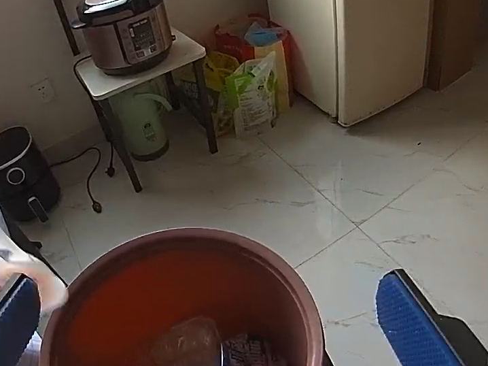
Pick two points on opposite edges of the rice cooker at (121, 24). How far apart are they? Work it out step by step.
Real span ≈ 28.0 cm
Opposite edges: (76, 29), (167, 20)
Apparent span = √((167 - 76)² + (29 - 20)²) = 91 px
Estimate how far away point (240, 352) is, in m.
0.441
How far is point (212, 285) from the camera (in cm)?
44.9
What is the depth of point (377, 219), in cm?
122.2
